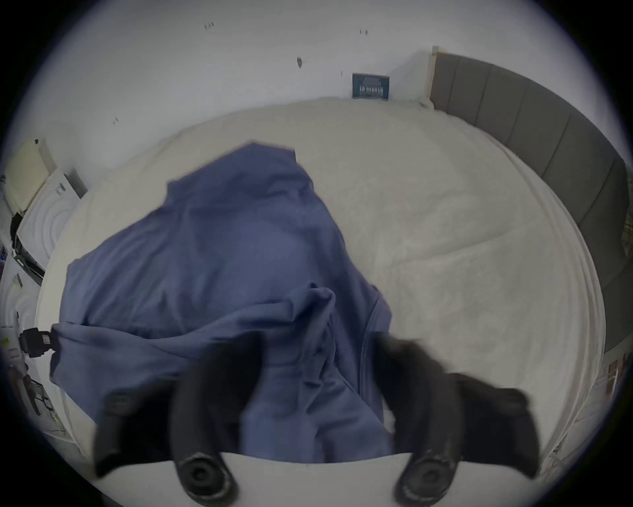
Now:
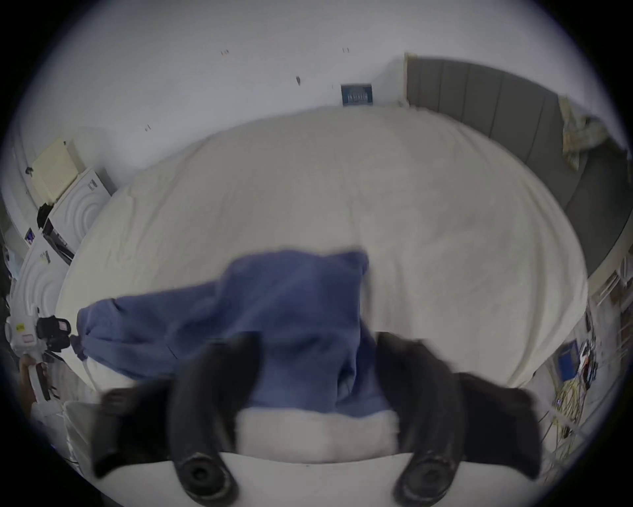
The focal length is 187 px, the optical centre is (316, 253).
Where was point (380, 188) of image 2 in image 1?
[462, 300]
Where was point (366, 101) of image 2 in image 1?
[381, 96]
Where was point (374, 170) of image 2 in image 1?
[446, 244]
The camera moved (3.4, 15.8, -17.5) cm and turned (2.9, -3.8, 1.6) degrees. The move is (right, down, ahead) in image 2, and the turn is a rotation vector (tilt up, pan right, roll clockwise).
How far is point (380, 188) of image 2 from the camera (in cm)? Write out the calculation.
In image 1: (462, 300)
Lens distortion: too large to triangulate
Depth by eye ≈ 29.9 cm
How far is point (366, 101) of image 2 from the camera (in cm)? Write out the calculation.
In image 1: (381, 96)
Lens distortion: too large to triangulate
Depth by eye ≈ 81.8 cm
